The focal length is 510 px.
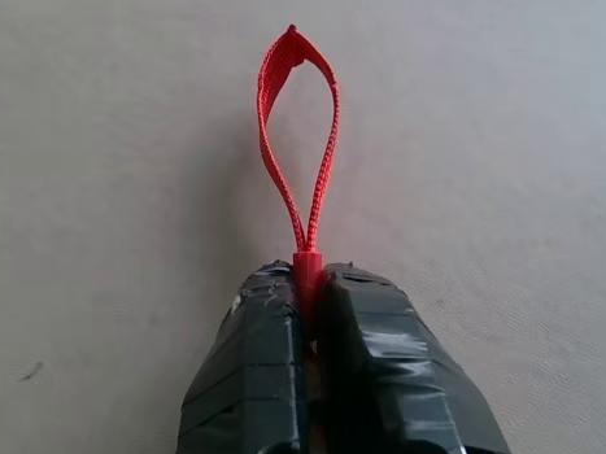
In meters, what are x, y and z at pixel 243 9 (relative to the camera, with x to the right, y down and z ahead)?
(-0.018, -0.066, 0.156)

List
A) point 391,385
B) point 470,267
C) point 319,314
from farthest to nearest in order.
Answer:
1. point 470,267
2. point 319,314
3. point 391,385

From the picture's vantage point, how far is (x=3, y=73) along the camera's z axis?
0.137 metres

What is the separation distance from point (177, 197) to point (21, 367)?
4.9 centimetres

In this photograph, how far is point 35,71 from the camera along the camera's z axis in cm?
13.8

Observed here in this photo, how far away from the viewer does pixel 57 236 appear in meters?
0.111

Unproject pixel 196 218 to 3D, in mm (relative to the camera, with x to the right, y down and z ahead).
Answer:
(-25, -2, 116)

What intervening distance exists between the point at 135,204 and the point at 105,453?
5.5 cm

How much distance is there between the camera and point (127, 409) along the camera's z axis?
93 millimetres

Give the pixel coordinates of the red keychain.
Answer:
(297, 135)

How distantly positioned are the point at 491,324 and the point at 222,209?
6.3 cm

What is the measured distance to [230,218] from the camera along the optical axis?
0.117 metres

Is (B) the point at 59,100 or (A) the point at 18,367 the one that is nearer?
(A) the point at 18,367

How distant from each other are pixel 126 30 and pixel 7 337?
0.096 meters

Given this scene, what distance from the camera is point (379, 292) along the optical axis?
7.8 cm

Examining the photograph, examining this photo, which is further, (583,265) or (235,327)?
(583,265)

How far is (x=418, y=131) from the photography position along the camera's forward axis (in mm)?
136

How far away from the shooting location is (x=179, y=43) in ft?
0.481
